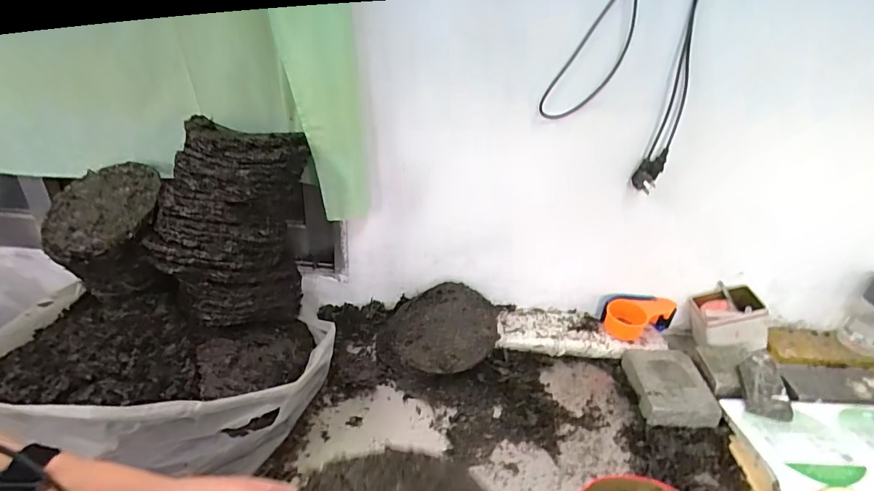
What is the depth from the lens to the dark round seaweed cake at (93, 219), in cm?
79.0
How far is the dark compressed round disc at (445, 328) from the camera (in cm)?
89.0
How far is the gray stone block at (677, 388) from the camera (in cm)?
83.3
